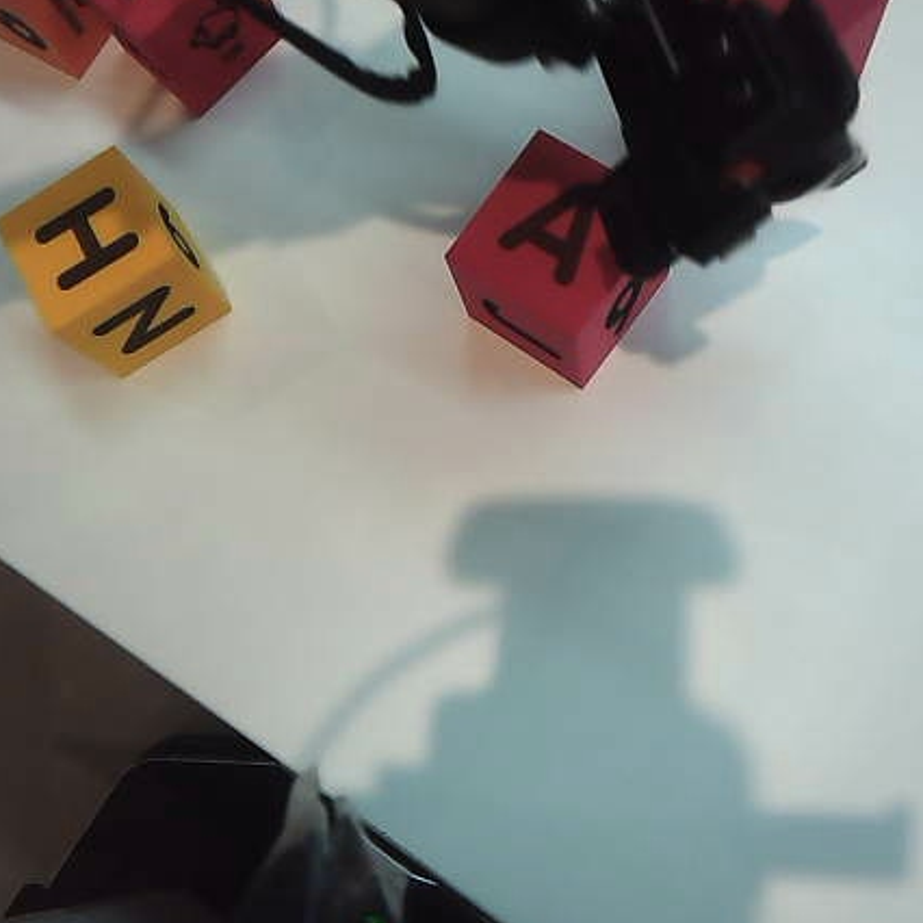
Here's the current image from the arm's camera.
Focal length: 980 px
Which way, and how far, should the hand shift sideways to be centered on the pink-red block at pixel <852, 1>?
133 mm right, roughly.
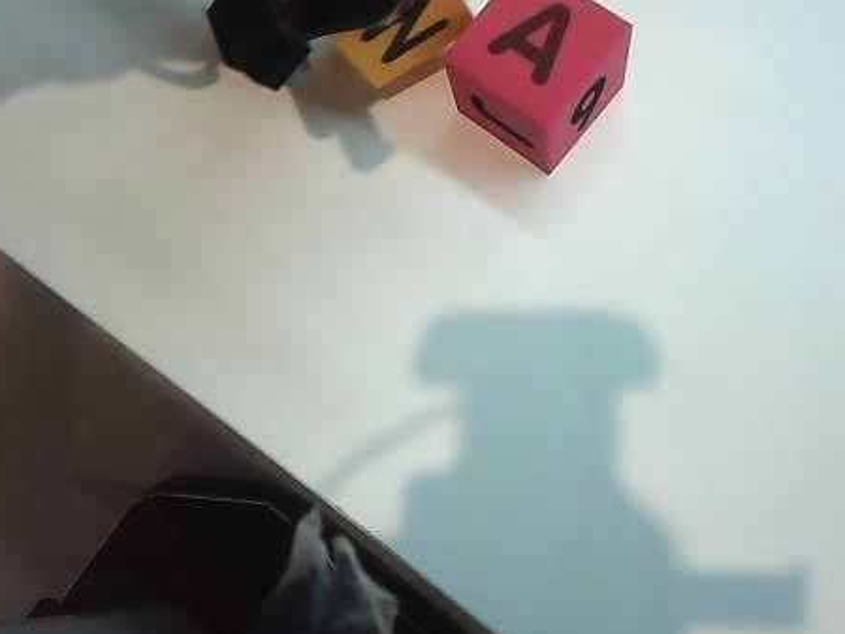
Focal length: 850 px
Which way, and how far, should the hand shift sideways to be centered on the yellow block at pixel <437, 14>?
15 mm right, roughly.
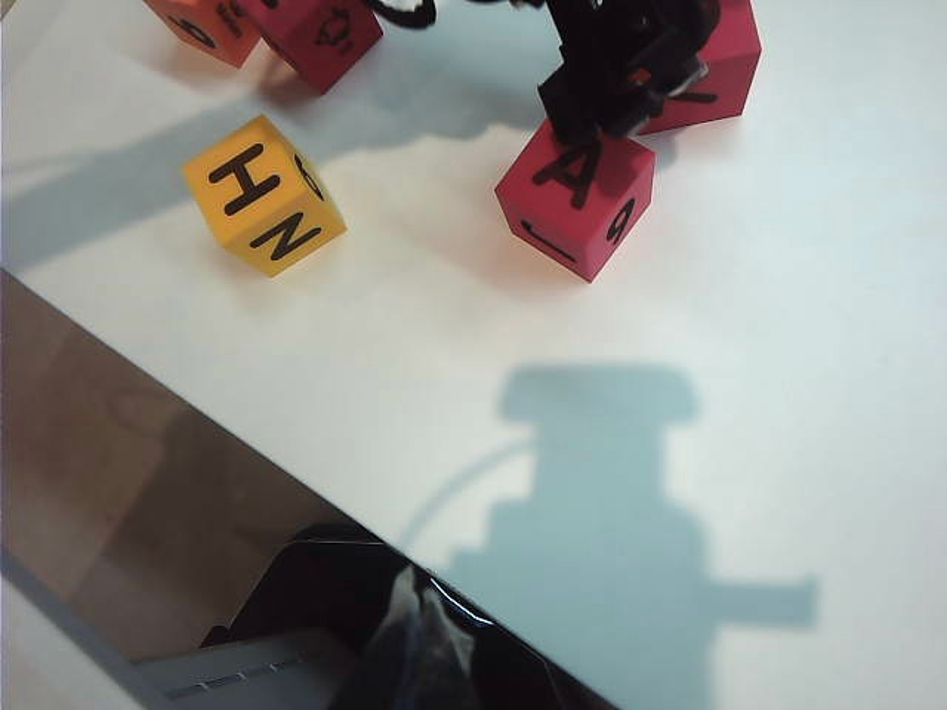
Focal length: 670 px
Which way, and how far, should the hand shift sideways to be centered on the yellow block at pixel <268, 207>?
97 mm left, roughly.
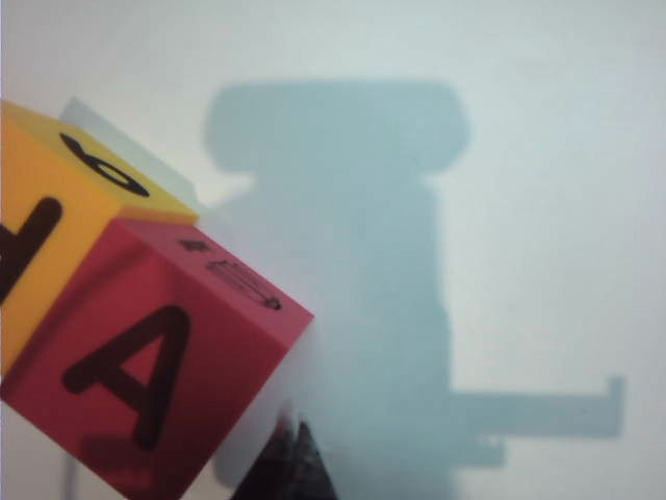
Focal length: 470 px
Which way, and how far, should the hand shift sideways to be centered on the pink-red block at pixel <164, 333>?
30 mm left, roughly.
